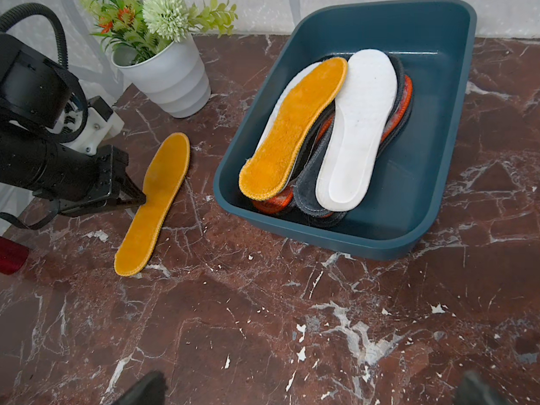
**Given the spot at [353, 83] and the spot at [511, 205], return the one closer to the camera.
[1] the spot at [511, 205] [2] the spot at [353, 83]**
1

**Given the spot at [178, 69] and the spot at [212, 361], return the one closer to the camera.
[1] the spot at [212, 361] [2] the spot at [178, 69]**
1

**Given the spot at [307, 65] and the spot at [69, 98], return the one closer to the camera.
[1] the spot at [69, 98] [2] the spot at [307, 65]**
1

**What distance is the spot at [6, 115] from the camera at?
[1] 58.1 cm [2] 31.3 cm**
2

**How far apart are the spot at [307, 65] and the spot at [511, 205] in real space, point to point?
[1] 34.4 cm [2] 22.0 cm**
1

